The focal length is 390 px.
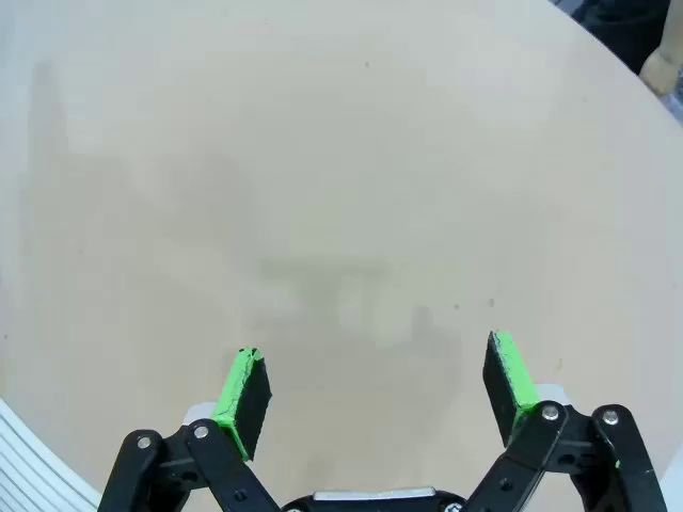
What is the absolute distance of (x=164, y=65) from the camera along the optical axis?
0.275 m

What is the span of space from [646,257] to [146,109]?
458mm

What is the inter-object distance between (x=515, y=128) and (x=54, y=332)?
0.404 metres

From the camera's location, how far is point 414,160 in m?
0.279

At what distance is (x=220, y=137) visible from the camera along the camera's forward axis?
0.876 ft

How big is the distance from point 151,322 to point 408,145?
0.226 meters

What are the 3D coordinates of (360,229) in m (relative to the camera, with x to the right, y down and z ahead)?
(0.009, -0.023, 0.266)

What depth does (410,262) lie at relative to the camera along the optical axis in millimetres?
266

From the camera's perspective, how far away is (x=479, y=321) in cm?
26.5

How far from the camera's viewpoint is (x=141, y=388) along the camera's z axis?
0.232m

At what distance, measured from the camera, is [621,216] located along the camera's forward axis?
11.49 inches

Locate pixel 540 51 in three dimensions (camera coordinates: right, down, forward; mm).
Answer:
(195, -214, 316)

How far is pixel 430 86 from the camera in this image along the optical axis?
0.958 feet

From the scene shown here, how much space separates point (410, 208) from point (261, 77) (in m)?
0.157

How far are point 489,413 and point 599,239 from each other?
6.92 inches

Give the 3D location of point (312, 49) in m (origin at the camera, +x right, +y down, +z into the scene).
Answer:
(-0.029, -0.178, 0.288)

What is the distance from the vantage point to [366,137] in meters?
0.278

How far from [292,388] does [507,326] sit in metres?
0.159
